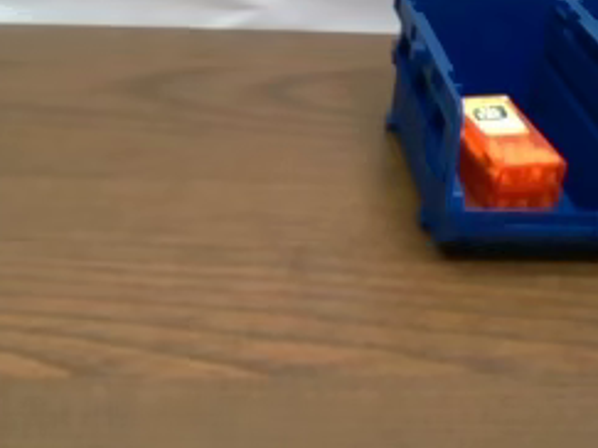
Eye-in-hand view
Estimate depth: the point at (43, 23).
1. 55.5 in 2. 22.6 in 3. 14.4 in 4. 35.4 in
2
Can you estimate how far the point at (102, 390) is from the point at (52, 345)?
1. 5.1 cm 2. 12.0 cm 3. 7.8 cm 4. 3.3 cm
4
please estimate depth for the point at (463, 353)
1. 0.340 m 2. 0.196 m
1
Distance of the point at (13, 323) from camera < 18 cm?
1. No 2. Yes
1
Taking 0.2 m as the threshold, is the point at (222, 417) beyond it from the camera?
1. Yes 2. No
1
